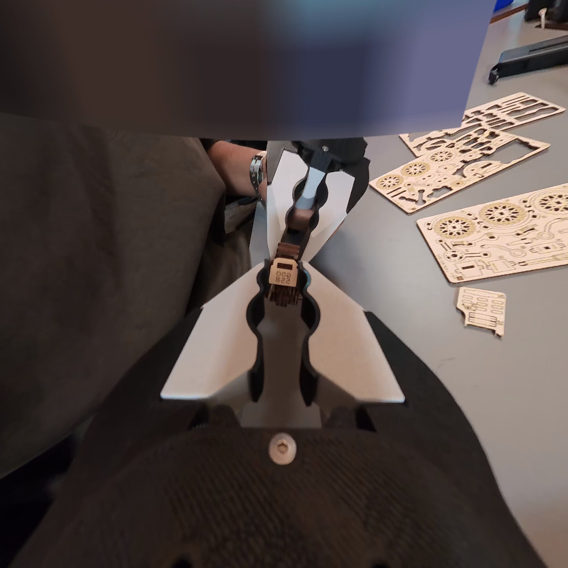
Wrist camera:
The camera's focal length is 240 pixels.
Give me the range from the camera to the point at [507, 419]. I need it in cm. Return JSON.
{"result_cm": 13.9}

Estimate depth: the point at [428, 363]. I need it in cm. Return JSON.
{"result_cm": 17.1}

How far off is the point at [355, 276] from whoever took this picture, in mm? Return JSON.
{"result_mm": 242}

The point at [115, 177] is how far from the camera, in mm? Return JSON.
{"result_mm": 173}

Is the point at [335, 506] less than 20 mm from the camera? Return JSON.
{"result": false}

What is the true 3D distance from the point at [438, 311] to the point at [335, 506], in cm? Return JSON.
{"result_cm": 18.9}

